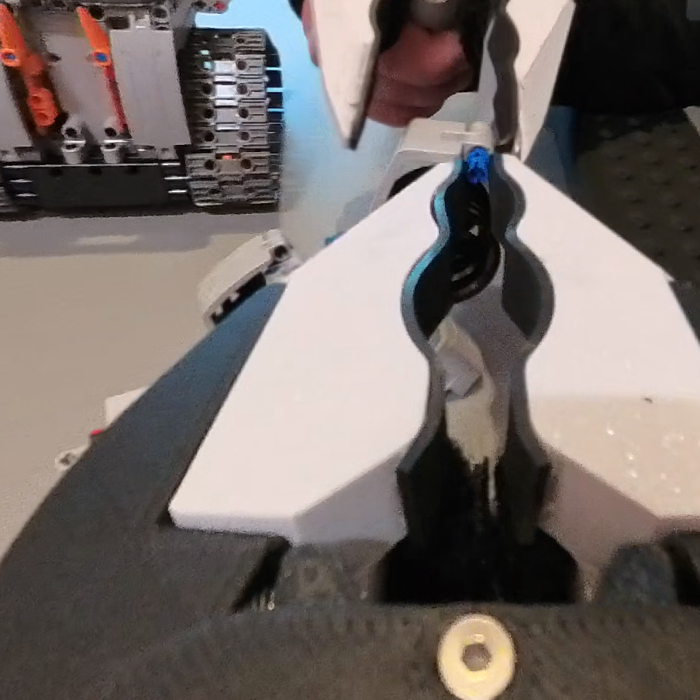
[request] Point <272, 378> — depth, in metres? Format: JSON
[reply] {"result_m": 0.085}
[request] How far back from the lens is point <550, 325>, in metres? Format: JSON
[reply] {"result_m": 0.084}
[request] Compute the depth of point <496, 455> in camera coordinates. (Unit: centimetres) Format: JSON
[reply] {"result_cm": 24.2}
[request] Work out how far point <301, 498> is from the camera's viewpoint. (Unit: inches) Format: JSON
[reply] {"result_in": 2.8}
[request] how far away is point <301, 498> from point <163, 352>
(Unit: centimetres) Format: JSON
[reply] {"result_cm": 22.1}
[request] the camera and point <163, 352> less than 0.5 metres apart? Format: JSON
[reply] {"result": true}
